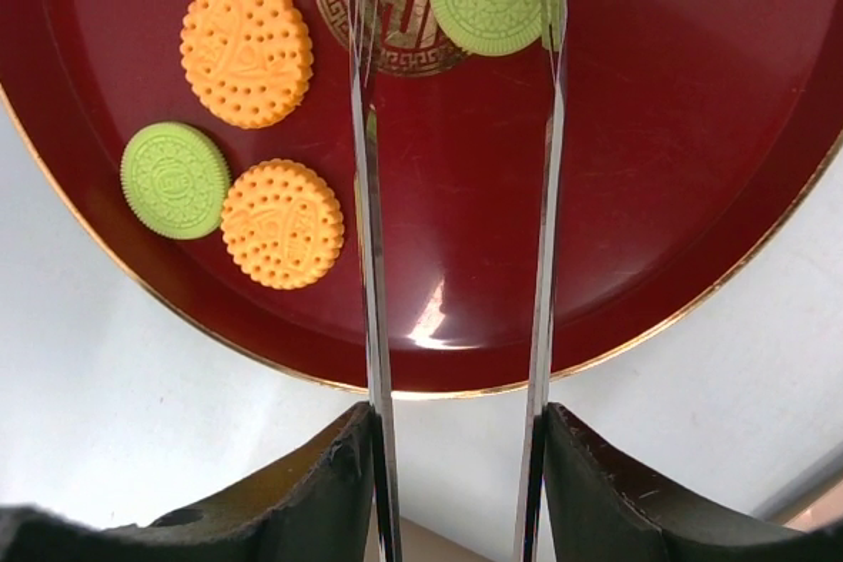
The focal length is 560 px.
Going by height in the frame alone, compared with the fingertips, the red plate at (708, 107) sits higher.
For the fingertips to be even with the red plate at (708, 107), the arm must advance 10.3cm.
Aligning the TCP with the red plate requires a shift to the right.
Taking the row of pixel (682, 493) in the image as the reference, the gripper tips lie above it.
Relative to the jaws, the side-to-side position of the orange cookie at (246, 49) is 7.5cm left.
